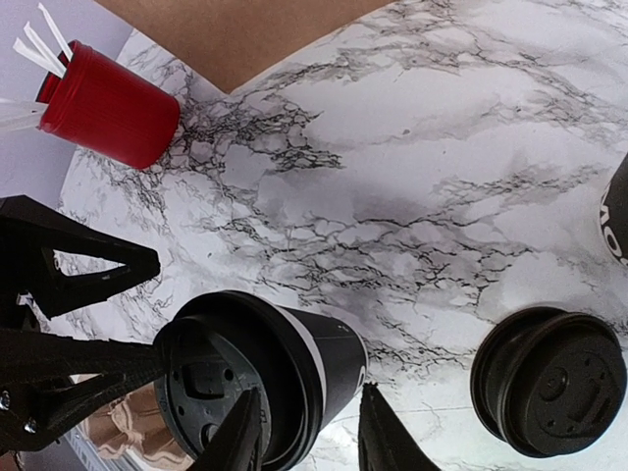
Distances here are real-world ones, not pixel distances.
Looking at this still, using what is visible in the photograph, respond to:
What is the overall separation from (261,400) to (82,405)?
0.070m

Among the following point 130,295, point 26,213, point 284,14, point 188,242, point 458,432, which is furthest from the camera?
point 130,295

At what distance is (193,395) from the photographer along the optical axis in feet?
0.418

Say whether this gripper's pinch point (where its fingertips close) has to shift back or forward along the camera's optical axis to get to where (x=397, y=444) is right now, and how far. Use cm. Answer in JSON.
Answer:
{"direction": "back", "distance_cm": 3.1}

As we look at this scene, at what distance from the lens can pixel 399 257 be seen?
22.4cm

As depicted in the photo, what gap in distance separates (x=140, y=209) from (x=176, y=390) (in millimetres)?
296

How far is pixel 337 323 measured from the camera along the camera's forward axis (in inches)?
8.06

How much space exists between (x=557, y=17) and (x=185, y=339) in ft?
1.163

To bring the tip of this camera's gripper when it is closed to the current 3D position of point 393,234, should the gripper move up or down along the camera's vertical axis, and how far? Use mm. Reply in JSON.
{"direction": "up", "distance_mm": 51}

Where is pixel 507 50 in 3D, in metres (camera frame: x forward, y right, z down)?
(0.211, 0.162, -0.146)

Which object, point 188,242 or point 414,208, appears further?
point 188,242

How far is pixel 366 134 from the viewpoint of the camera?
25.5 centimetres

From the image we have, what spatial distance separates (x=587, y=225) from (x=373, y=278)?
0.504 ft

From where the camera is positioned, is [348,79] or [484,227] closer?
[484,227]

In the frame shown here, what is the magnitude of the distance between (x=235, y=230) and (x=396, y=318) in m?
0.158

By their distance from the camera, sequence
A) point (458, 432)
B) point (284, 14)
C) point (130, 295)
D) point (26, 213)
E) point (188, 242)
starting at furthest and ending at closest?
point (130, 295)
point (188, 242)
point (284, 14)
point (458, 432)
point (26, 213)

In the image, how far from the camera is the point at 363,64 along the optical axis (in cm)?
27.0

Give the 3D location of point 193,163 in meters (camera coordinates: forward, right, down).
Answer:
(0.342, -0.119, -0.073)

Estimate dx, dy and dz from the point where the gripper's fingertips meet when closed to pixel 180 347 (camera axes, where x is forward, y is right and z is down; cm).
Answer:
(3.7, -5.4, -0.3)

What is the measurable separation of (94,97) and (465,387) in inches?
15.77

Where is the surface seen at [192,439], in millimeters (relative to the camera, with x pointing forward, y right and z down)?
(126, -50, 92)

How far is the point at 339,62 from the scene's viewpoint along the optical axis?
28.2 cm

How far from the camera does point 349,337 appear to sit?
195 millimetres

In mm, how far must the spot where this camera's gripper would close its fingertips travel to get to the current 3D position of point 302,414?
26

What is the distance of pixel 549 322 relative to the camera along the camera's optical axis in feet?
0.479

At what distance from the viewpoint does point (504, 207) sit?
0.197 m

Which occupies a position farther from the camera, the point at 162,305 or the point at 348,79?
the point at 162,305
